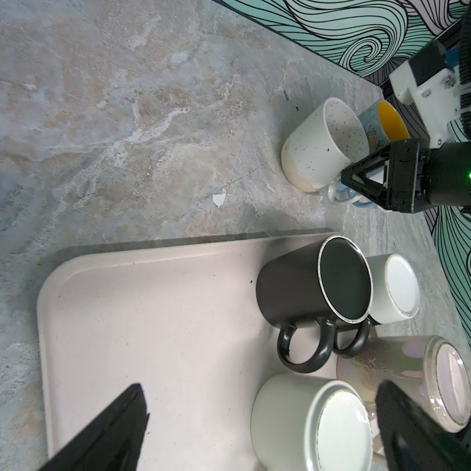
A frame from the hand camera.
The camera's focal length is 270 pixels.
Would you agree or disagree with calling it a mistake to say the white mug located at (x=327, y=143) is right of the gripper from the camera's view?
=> disagree
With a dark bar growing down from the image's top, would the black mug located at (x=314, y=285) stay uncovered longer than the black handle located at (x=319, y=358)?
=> no
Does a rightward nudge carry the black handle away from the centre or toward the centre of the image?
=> away from the centre
